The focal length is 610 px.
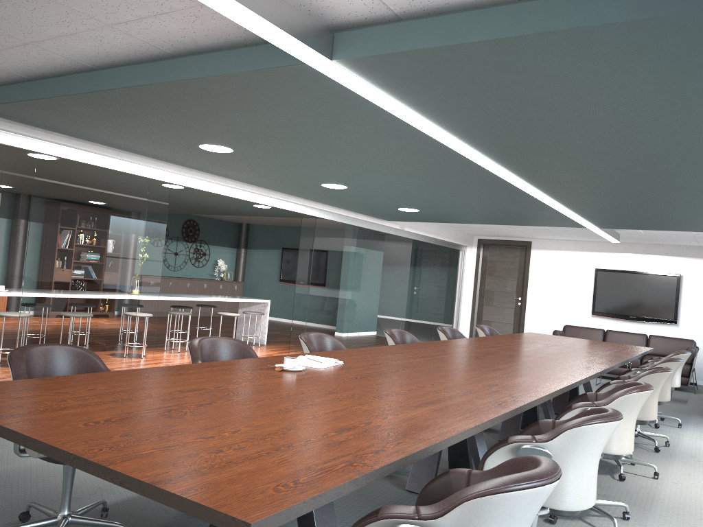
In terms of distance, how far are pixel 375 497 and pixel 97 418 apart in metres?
1.96

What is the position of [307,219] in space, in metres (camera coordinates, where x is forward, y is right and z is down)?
(7.39, -0.54, -0.54)

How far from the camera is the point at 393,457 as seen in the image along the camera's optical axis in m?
1.62

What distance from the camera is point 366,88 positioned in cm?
272

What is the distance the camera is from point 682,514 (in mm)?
3491

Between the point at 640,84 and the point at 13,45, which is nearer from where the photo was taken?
the point at 640,84

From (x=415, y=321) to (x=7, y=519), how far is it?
7.89 meters

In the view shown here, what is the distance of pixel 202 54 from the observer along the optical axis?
284 centimetres

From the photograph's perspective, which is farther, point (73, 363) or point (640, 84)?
point (73, 363)

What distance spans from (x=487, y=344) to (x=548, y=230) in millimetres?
4913

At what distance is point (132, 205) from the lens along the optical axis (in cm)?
524

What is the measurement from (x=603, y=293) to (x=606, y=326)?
57 cm

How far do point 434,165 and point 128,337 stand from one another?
9.92 feet

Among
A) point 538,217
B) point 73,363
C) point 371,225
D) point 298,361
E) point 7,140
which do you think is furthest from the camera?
point 371,225

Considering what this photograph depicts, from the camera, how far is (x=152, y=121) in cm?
382

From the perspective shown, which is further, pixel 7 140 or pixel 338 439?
pixel 7 140

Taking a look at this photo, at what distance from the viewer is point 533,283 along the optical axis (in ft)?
36.5

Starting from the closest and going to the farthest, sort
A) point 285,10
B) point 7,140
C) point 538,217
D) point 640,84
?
point 285,10, point 640,84, point 7,140, point 538,217

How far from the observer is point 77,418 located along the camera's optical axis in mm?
1707

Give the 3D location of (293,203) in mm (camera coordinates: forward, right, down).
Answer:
(7094, -676, -700)

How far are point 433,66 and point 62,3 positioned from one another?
1.55 m

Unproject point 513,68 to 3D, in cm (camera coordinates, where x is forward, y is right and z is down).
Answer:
(234, 63, -75)

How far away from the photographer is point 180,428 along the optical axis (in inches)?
67.3
